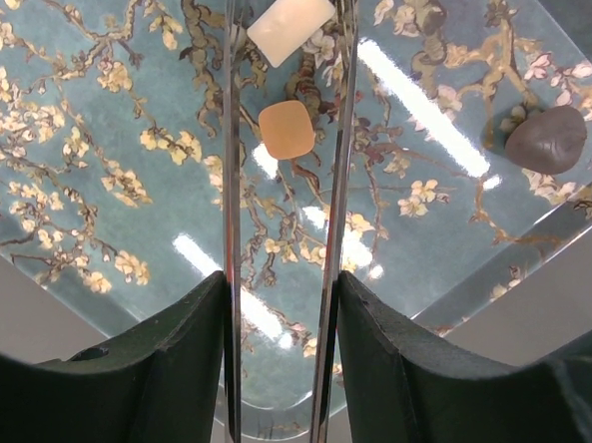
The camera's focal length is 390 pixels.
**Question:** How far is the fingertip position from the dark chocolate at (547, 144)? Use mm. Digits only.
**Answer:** 133

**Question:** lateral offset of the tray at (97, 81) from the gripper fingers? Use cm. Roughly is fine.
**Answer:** left by 10

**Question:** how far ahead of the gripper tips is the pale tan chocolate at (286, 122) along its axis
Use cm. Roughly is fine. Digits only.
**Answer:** 8

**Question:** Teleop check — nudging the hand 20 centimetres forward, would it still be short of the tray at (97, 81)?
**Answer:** no

